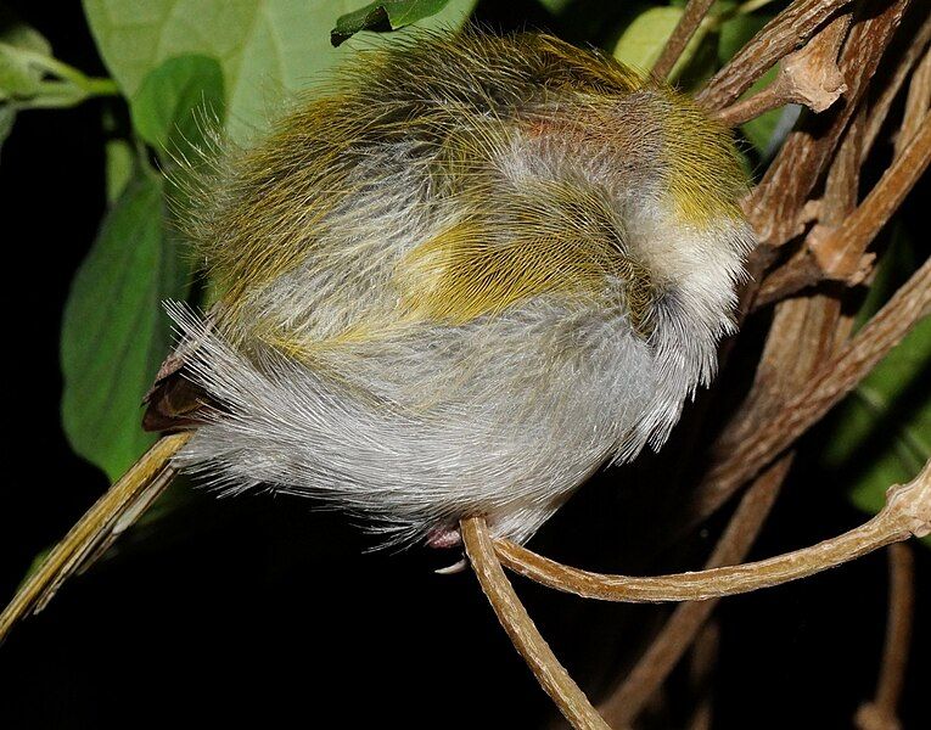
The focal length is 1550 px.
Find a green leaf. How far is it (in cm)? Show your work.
Pixel: (119, 329)
Opposite edges: (97, 465), (144, 173)
Size in pixels = sqrt((144 - 97)^2 + (465 - 173)^2) = 296 px
Actual size ≈ 3.8 cm
Depth = focal length * actual size / size in pixels = 1550 * 3.8 / 296 = 19.9 cm
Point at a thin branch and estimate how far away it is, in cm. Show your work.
Pixel: (739, 577)
Opposite edges: (512, 570), (929, 526)
Size in pixels = sqrt((929 - 512)^2 + (570 - 526)^2) = 419 px
Actual size ≈ 3.6 cm
Depth = focal length * actual size / size in pixels = 1550 * 3.6 / 419 = 13.3 cm
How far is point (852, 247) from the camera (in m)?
0.158
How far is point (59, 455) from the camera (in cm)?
25.8
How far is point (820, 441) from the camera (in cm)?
20.6
